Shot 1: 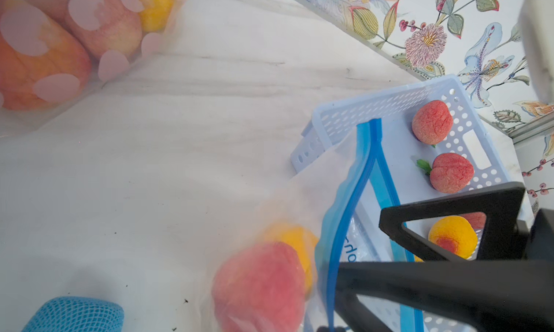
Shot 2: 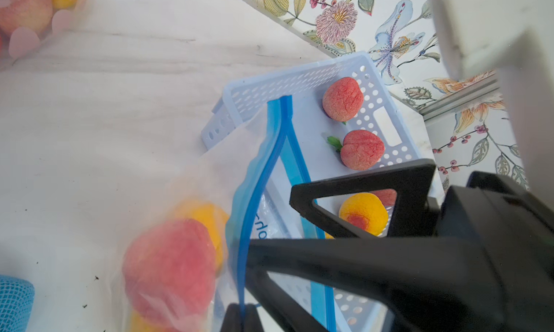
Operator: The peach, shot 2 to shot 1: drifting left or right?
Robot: Right
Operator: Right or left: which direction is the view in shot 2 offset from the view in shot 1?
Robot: Right
